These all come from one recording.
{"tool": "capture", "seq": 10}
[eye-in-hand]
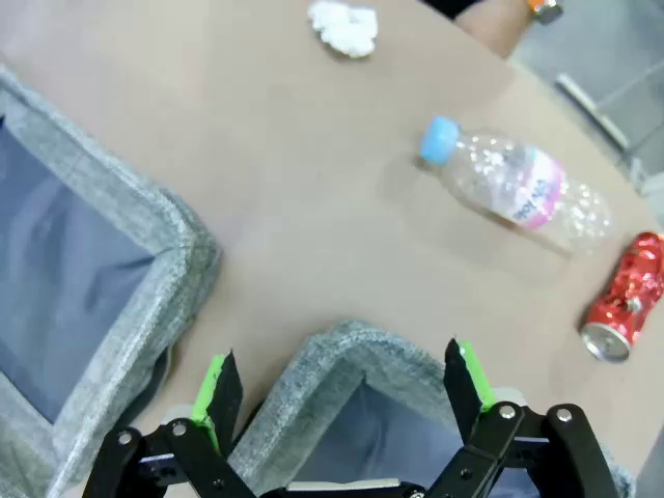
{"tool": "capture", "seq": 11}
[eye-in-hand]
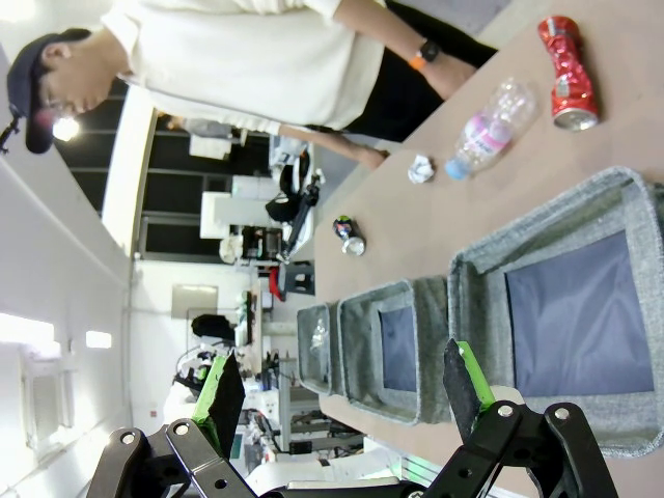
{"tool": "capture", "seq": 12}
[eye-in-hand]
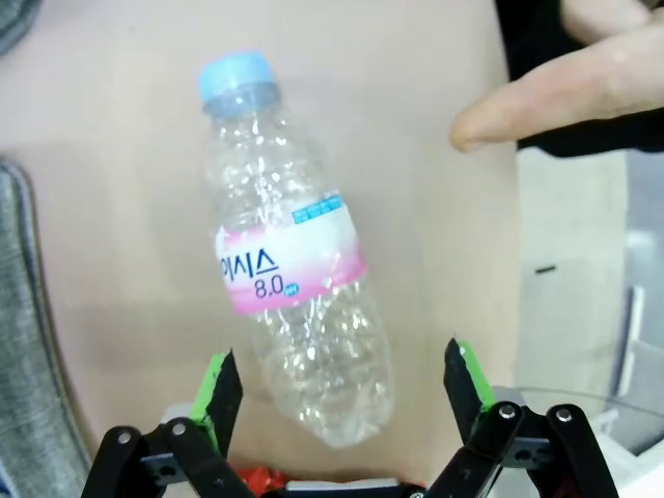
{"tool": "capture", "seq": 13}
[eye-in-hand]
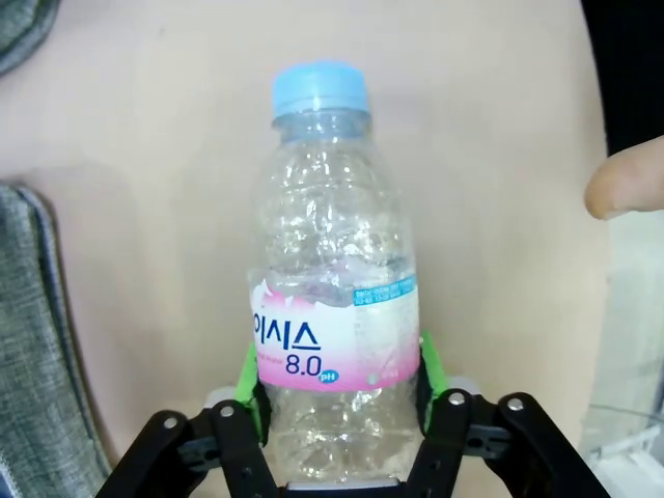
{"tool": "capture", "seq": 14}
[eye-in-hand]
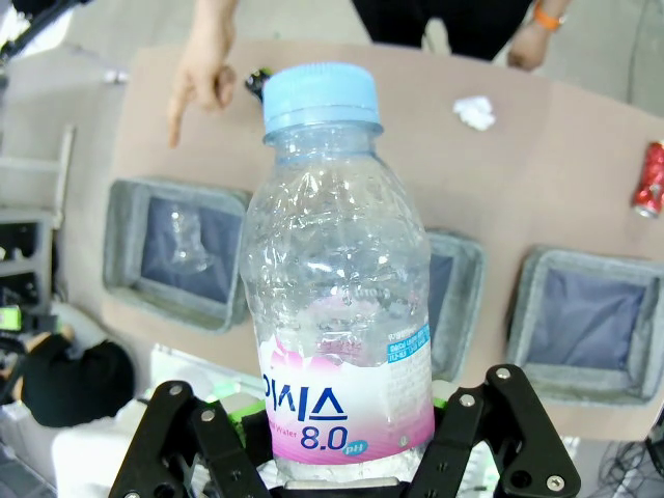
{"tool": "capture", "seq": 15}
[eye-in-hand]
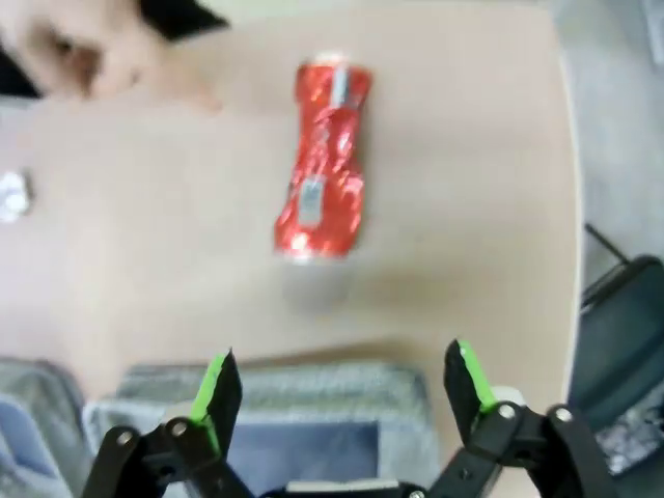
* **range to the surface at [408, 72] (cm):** 25.1
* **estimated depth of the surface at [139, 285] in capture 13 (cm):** 16.0
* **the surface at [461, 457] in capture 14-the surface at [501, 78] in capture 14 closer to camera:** surface at [461, 457] in capture 14
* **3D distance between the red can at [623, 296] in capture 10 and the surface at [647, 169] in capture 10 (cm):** 175.0
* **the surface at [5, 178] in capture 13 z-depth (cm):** 15.6
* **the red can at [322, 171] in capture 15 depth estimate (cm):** 22.5
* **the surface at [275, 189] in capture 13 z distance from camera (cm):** 10.6
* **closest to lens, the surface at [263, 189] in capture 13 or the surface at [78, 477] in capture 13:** surface at [263, 189] in capture 13
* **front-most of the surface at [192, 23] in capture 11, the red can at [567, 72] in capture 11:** red can at [567, 72] in capture 11
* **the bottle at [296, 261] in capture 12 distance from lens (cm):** 13.0
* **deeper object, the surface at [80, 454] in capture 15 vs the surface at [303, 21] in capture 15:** surface at [80, 454] in capture 15
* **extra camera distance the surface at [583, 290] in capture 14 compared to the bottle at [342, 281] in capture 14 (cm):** 42.4
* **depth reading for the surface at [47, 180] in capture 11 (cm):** 226.2
